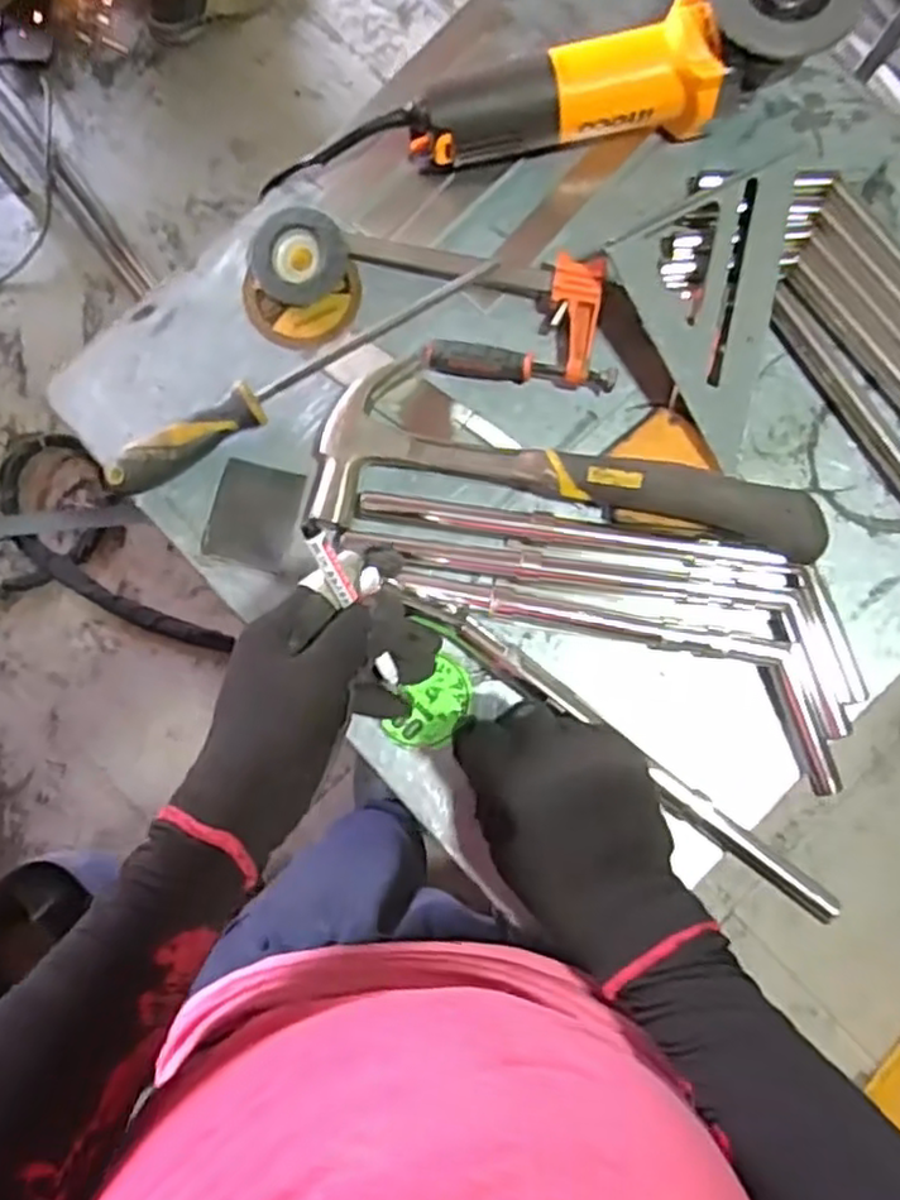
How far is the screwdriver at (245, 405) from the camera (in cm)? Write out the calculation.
Opposite edges: (106, 483), (492, 271)
True size across the line of sight ≈ 30.1 cm
Apparent size = √((492 - 106)² + (483 - 271)²) = 440 px
Focal length ≈ 830 px
Depth = focal length × true size / apparent size = 830 × 30.1 / 440 = 56.8 cm
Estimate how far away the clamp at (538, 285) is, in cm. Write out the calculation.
Opposite edges: (350, 255), (605, 279)
True size across the line of sight ≈ 17.7 cm
Apparent size = √((605 - 350)² + (279 - 255)²) = 256 px
Depth = focal length × true size / apparent size = 830 × 17.7 / 256 = 57.4 cm
